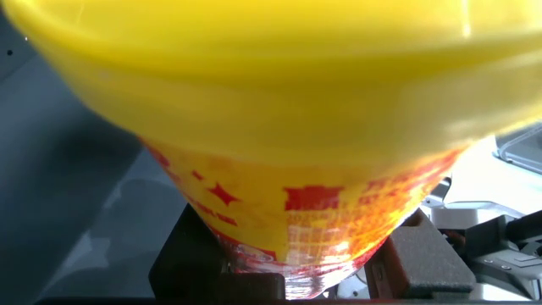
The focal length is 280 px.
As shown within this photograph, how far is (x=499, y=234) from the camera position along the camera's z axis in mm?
284

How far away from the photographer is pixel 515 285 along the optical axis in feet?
0.990

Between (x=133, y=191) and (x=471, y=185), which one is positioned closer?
(x=133, y=191)

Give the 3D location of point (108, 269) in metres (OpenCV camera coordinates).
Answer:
(-0.125, 0.088, 0.212)

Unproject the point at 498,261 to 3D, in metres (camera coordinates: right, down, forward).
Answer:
(0.245, 0.113, 0.292)

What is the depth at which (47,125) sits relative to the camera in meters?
0.253

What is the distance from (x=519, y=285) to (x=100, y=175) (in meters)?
0.448

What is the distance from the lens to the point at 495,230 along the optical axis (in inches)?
11.35

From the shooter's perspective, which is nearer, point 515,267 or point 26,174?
point 26,174

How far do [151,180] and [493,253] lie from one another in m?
0.355

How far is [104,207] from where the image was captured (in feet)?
0.766

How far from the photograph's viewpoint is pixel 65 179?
23.7 cm

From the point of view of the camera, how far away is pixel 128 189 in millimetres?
245

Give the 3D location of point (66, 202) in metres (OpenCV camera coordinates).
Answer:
(-0.170, 0.040, 0.229)

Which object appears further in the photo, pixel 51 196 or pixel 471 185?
pixel 471 185

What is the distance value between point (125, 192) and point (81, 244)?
0.051m

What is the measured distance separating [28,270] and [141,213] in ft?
0.274

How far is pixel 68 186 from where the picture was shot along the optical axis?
235 mm

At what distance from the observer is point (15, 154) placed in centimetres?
23.7

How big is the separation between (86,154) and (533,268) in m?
0.458

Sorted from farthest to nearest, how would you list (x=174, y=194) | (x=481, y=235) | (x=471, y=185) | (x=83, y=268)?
(x=471, y=185)
(x=481, y=235)
(x=174, y=194)
(x=83, y=268)

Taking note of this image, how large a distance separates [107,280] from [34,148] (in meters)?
0.137

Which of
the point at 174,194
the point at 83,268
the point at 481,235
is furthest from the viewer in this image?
the point at 481,235
